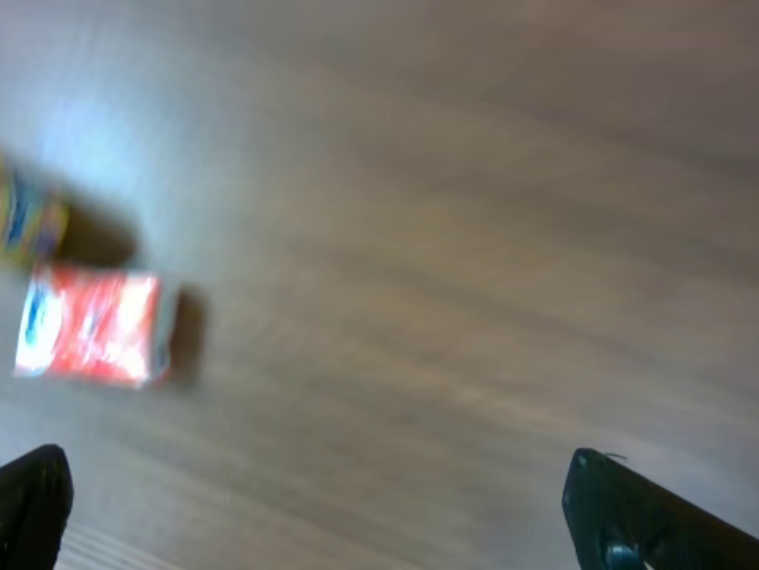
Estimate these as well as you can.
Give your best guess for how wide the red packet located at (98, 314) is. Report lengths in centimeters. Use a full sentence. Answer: The width of the red packet located at (98, 314) is 7.0 centimeters.
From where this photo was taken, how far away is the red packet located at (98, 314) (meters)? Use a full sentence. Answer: In this image, the depth of the red packet located at (98, 314) is roughly 0.242 meters.
